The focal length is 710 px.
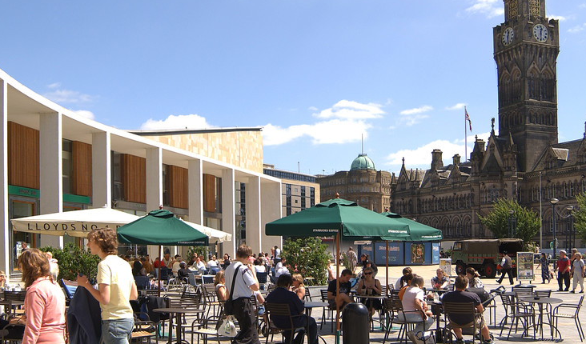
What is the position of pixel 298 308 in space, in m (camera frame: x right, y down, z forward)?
(0.08, 2.14, 11.30)

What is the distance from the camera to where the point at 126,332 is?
6709mm

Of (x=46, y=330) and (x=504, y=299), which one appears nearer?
(x=46, y=330)

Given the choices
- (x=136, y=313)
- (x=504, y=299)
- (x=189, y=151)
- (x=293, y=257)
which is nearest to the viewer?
(x=136, y=313)

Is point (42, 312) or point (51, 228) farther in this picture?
point (51, 228)

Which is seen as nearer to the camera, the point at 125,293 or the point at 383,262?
the point at 125,293

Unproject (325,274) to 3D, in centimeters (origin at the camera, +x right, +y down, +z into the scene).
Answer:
(117, 371, 2594)

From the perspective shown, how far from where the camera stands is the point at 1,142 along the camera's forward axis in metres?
22.9

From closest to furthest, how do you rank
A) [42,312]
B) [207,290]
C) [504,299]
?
1. [42,312]
2. [504,299]
3. [207,290]

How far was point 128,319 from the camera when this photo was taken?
6.74 metres

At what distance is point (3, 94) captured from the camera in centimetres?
2325

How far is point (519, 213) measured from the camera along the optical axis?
79178mm

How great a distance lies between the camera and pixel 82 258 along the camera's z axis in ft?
67.0

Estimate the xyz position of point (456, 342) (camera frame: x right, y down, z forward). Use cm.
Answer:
(291, 304, 1282)

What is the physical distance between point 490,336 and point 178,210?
37.8 meters

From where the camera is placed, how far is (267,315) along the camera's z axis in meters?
13.0

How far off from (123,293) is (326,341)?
23.5ft

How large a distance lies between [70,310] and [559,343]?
9.57m

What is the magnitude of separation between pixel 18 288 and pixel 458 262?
3056 centimetres

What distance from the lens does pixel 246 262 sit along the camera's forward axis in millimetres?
9795

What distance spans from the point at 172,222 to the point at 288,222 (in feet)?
8.87

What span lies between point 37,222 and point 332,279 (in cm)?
690

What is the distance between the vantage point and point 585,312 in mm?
19360
